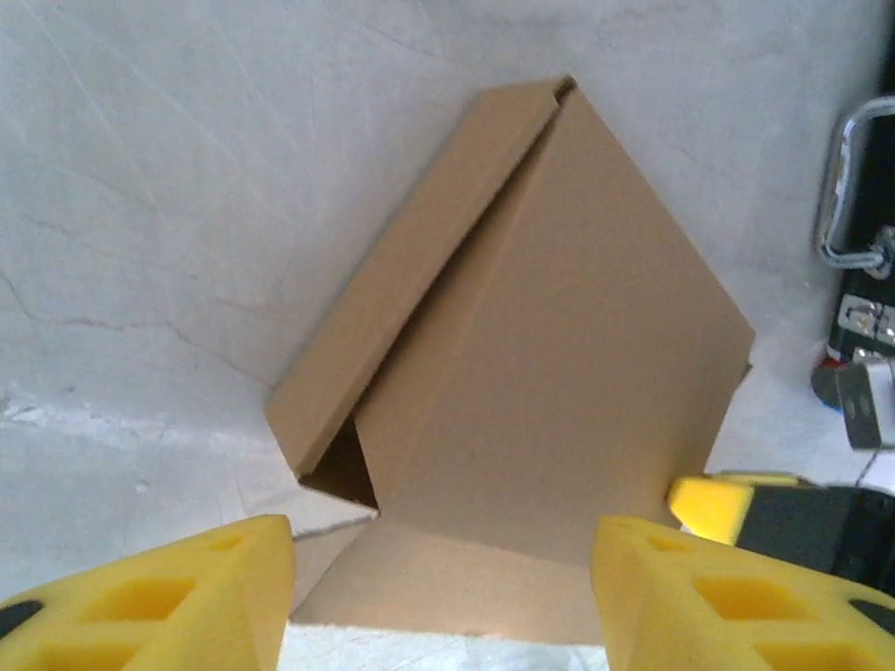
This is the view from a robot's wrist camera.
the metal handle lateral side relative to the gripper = Right.
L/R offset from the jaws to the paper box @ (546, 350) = Right 0.034m.
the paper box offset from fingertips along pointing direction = 0.092m.
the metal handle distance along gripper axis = 0.268m.
